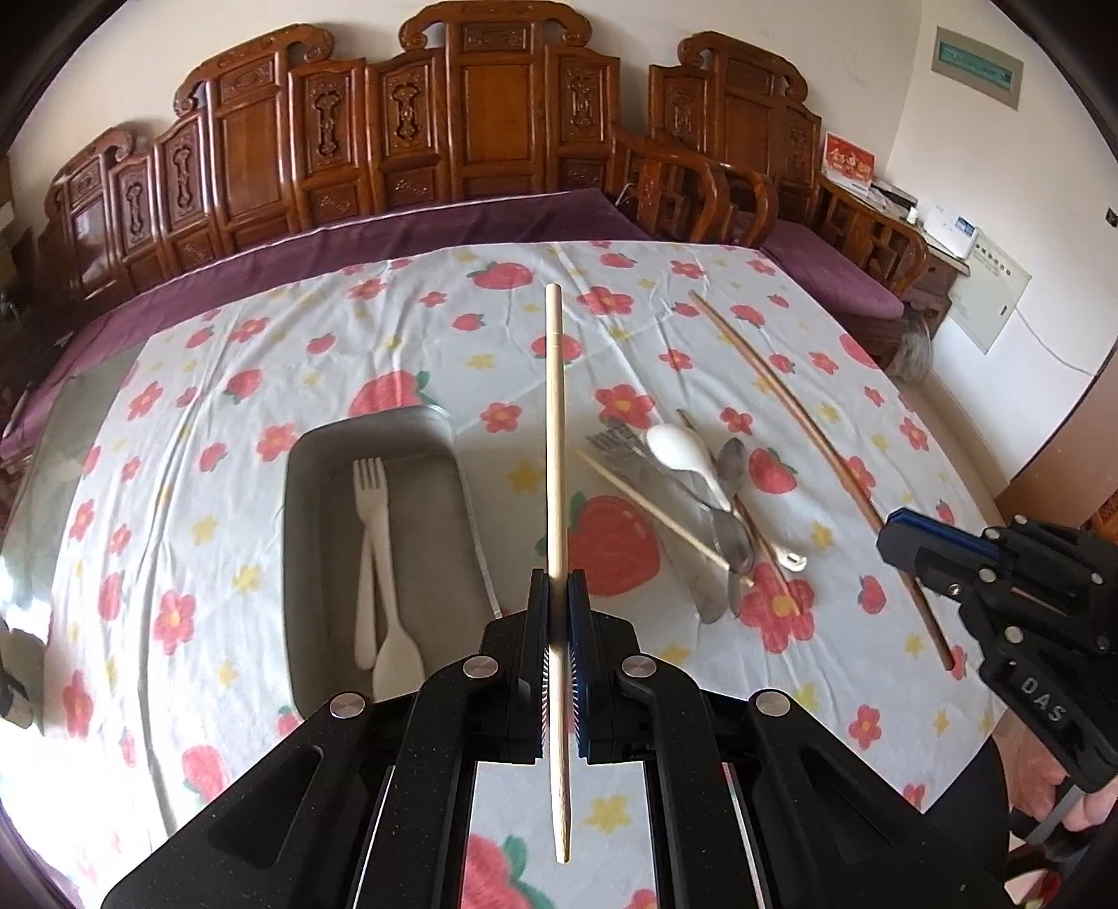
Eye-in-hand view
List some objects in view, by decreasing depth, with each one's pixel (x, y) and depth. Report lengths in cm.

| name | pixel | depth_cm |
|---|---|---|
| purple seat cushion | [833, 280] | 84.6 |
| metal spoon | [731, 462] | 32.3 |
| metal spoon | [735, 544] | 29.4 |
| gray metal tray | [446, 600] | 26.5 |
| white plastic fork | [365, 642] | 23.4 |
| white plastic fork | [398, 670] | 22.2 |

